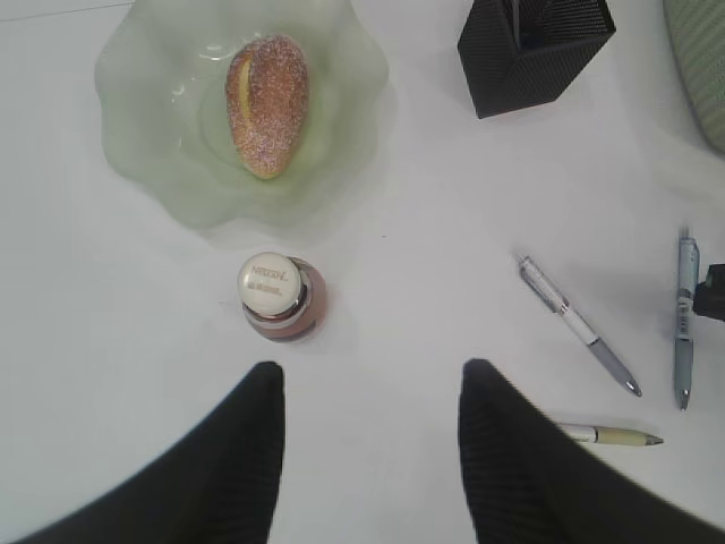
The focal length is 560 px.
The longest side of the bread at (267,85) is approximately 10.8 centimeters.
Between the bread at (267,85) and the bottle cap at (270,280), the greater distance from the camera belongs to the bread.
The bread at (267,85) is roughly 5.9 centimeters across.
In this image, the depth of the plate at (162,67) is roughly 45.7 centimeters.
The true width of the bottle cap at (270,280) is 3.2 centimeters.
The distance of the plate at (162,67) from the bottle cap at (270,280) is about 26.4 centimeters.
